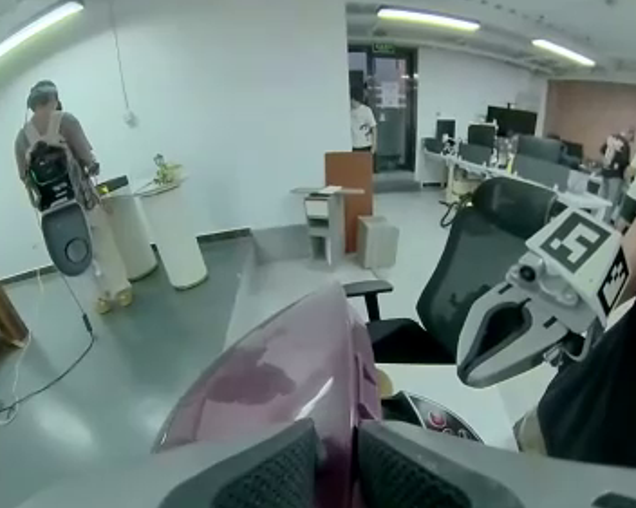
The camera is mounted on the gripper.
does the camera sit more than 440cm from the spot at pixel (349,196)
Nope.
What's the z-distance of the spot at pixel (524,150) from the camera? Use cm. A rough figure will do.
From where the picture was taken, the spot at pixel (524,150) is about 255cm away.
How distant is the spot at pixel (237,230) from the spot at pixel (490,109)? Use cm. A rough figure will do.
distance from the spot at pixel (490,109) to the spot at pixel (237,230) is roughly 488cm
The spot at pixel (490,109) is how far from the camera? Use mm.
The spot at pixel (490,109) has a depth from the camera of 4259mm.
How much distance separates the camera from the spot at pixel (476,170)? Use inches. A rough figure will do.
The distance from the camera to the spot at pixel (476,170) is 132in.
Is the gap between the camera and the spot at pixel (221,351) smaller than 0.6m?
Nope.
